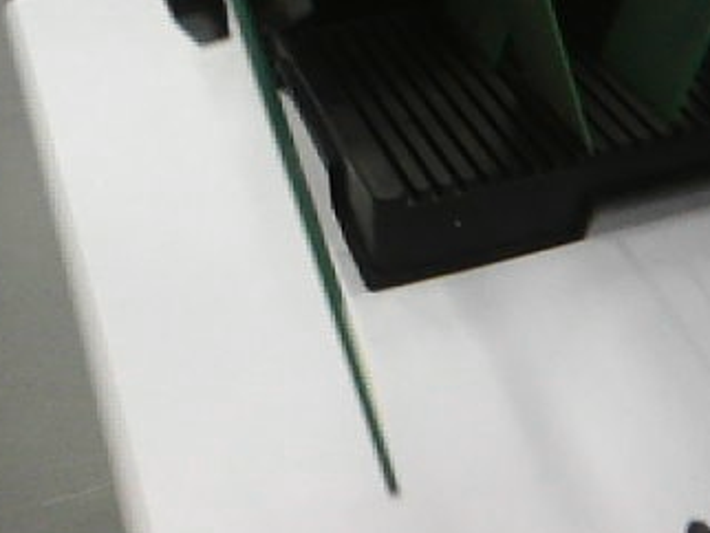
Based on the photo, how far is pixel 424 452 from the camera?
36.7 centimetres

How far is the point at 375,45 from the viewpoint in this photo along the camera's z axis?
49.7 centimetres

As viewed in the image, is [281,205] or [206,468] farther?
[281,205]

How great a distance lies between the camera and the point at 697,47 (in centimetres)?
42.2

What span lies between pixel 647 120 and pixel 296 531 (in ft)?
0.721

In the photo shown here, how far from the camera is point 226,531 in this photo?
1.136 feet

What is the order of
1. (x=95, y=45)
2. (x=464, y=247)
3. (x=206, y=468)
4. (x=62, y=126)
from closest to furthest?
(x=206, y=468)
(x=464, y=247)
(x=62, y=126)
(x=95, y=45)

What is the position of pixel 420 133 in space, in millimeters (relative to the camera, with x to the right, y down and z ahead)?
(27, -54, 444)

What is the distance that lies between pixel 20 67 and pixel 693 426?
36.6cm

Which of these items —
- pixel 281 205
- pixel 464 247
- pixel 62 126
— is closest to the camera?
pixel 464 247

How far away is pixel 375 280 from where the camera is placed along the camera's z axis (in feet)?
1.378

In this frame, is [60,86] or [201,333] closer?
[201,333]

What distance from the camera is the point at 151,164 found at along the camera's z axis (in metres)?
0.482

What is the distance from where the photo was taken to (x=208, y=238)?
446 mm

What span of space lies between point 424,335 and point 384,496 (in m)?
0.073

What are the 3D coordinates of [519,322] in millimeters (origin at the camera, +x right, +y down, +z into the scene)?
(62, 21, 409)

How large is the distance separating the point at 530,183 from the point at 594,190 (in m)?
0.030

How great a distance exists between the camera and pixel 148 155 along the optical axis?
486 millimetres

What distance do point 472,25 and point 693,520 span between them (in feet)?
0.816

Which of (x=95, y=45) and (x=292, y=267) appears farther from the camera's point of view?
(x=95, y=45)

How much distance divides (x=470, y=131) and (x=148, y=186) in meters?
0.140

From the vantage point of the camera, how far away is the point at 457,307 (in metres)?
0.415

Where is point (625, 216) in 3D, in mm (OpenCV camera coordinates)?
(112, -20, 450)
